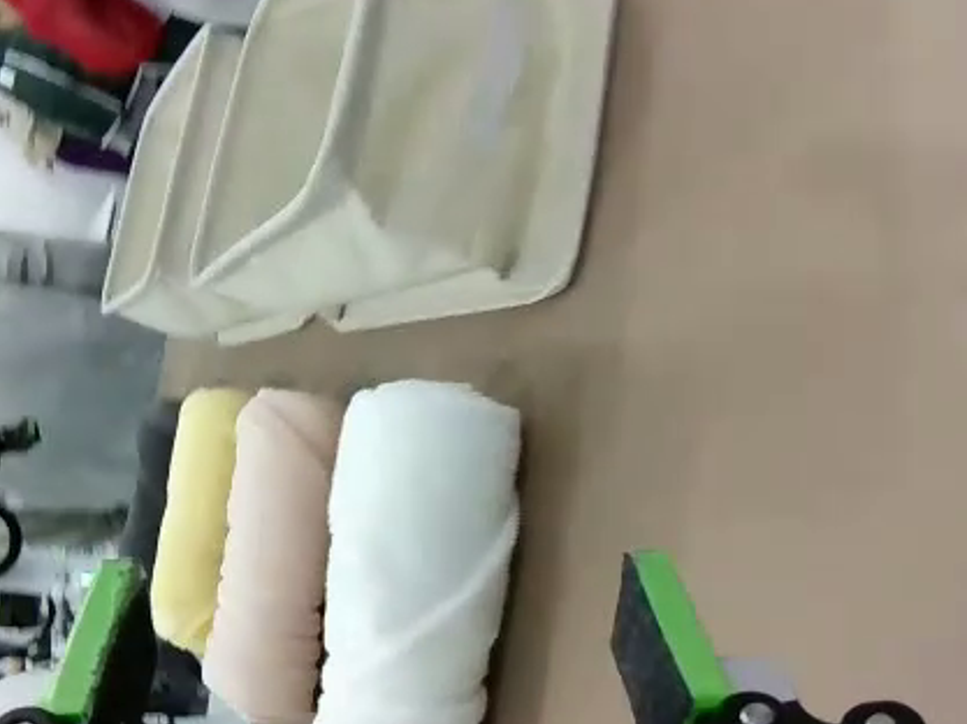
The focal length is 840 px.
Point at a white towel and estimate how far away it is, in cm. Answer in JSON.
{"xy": [404, 606], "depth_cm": 33.6}
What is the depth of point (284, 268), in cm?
43.8
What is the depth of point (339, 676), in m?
0.347
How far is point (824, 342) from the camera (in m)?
0.253
